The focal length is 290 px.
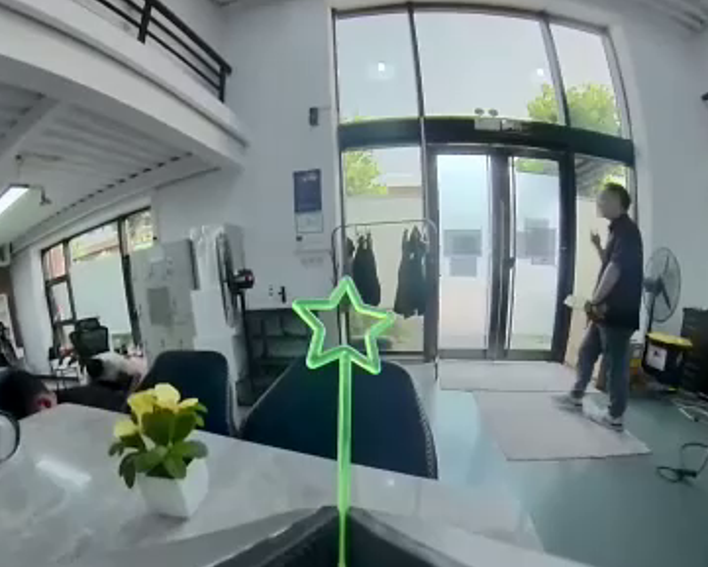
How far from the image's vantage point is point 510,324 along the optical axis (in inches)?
121.72

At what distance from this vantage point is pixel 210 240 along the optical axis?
2955 mm

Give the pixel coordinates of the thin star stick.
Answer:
(340, 507)

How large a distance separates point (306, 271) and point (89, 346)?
2.845 m

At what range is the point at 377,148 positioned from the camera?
324.9 centimetres

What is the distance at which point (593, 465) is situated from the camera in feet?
3.702

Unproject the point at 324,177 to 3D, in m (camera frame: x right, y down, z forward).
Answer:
(-0.295, -1.094, 3.091)

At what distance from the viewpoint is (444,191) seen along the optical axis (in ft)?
10.465

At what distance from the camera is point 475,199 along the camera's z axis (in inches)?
123.76

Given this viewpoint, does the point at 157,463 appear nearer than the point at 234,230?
Yes

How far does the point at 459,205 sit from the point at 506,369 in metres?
1.811

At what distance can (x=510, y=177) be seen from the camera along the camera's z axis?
306.1 cm

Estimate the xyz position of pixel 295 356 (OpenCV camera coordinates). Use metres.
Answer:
(-0.639, 0.767, 3.080)

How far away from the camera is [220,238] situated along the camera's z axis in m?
2.320

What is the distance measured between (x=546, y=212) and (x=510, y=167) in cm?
61.4

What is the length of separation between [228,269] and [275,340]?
3.509 ft

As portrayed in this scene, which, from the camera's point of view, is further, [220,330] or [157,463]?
[220,330]

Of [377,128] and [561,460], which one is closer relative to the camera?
[561,460]
